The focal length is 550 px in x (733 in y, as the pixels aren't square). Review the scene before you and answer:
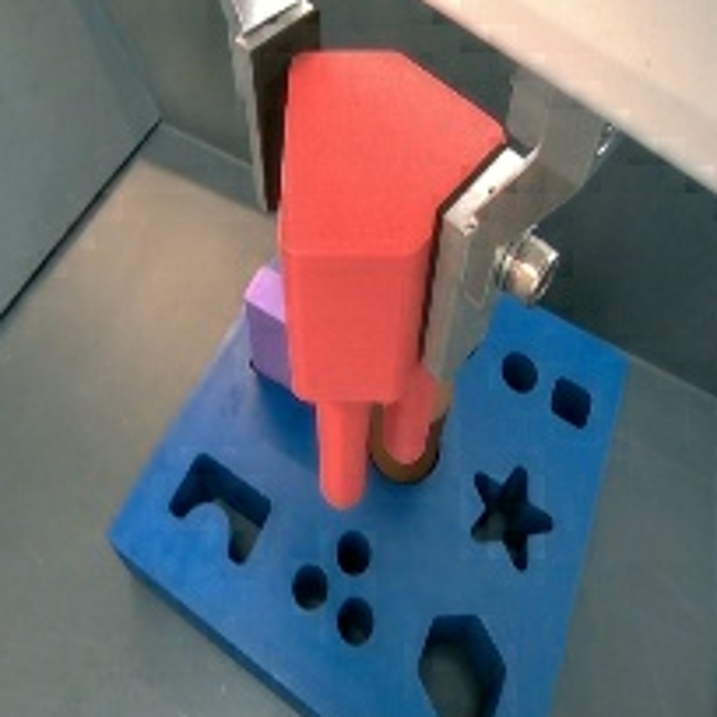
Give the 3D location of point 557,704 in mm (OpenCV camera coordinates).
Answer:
(112, 146, 310)

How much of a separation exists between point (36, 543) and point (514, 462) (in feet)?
0.962

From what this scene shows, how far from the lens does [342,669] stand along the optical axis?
0.265 metres

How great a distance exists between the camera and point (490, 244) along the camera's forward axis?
0.106 m

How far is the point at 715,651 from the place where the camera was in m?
0.327

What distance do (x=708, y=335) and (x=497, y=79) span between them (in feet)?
0.645

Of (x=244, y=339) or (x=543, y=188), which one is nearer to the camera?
(x=543, y=188)

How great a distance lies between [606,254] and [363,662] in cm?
26.6

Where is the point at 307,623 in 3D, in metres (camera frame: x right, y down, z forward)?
(-0.026, 0.100, 0.273)

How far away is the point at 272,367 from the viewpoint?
32.2cm

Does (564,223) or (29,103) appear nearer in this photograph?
(564,223)

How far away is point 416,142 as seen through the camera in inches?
4.60

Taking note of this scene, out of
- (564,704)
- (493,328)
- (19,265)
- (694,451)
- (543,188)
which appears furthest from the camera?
(19,265)

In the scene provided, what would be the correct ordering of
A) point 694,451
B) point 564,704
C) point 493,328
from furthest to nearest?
1. point 694,451
2. point 493,328
3. point 564,704

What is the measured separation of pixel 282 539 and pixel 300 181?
8.17 inches

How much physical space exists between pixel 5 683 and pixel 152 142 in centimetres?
34.1

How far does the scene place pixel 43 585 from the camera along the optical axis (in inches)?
12.66

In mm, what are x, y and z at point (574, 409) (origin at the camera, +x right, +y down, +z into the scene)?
(137, 24, 353)

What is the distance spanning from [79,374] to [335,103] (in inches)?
12.94

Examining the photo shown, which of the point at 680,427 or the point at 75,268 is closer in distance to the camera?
the point at 680,427

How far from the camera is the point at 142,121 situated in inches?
19.05

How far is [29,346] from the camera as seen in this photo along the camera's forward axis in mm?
391

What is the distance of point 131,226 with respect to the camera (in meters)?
0.443
